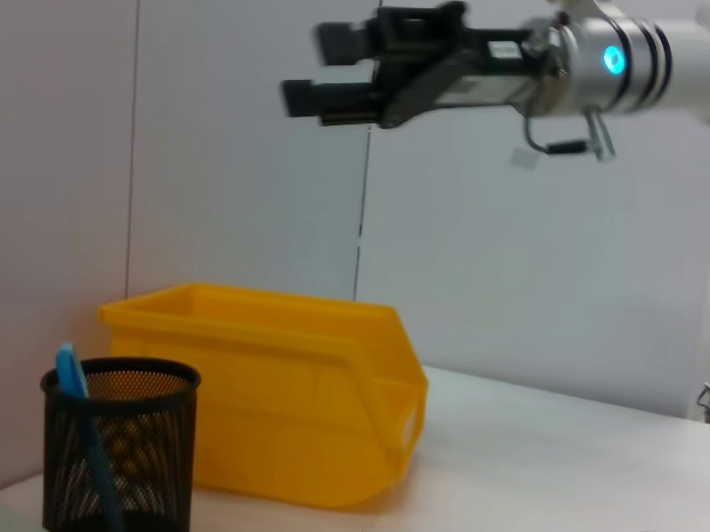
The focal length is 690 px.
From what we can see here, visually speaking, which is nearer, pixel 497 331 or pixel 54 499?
pixel 54 499

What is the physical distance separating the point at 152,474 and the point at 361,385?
0.139 metres

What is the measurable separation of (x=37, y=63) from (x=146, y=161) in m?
0.116

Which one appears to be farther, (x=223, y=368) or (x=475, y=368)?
(x=475, y=368)

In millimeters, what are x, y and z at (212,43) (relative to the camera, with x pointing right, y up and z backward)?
(-122, 191, -601)

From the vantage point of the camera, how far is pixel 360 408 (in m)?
0.446

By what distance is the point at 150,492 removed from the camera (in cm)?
36.3

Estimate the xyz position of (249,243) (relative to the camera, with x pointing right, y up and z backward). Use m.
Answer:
(-0.105, 0.022, -0.689)

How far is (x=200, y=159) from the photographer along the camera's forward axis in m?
0.605

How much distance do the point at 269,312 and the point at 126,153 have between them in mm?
171

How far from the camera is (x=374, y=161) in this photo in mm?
883

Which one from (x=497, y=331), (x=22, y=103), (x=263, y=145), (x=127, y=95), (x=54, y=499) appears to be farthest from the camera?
(x=497, y=331)

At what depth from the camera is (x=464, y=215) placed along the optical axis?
33.20 inches

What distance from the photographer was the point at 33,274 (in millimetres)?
468

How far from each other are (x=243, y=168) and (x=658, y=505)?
45.1 centimetres

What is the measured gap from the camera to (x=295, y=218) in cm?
75.9

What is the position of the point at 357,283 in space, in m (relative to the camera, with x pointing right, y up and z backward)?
(0.004, -0.023, -0.909)

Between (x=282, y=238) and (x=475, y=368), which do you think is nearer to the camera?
(x=282, y=238)

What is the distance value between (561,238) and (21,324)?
22.55 inches

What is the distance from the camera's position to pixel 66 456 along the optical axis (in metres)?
0.350

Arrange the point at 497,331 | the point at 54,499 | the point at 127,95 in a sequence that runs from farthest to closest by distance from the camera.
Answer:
1. the point at 497,331
2. the point at 127,95
3. the point at 54,499

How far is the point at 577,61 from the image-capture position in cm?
40.3

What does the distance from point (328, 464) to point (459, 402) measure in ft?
1.006
